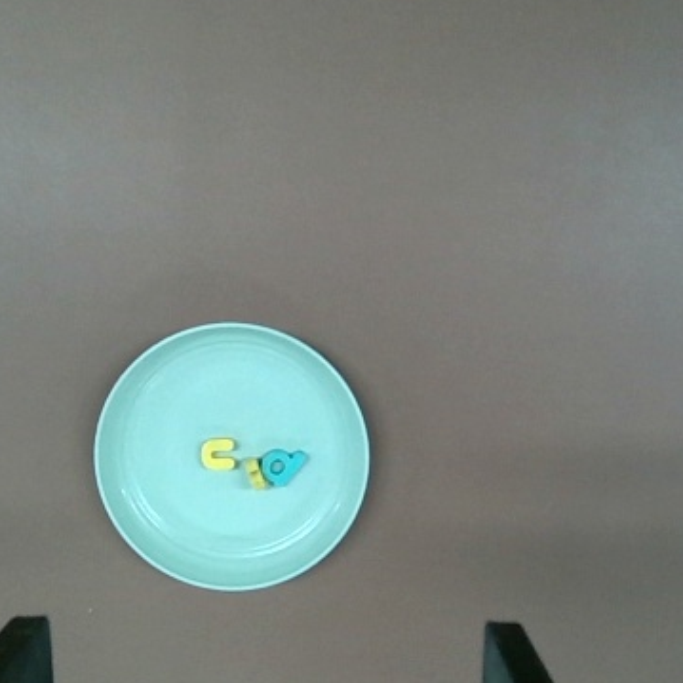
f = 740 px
[INFO] left or right from the fingertips to the blue plate at 238,381: left
[INFO] the blue plate at 238,381 height off gripper centerline, wrist view (mm; positive means down): -7
[INFO] remaining end effector advance to the blue plate at 238,381 (mm): 383
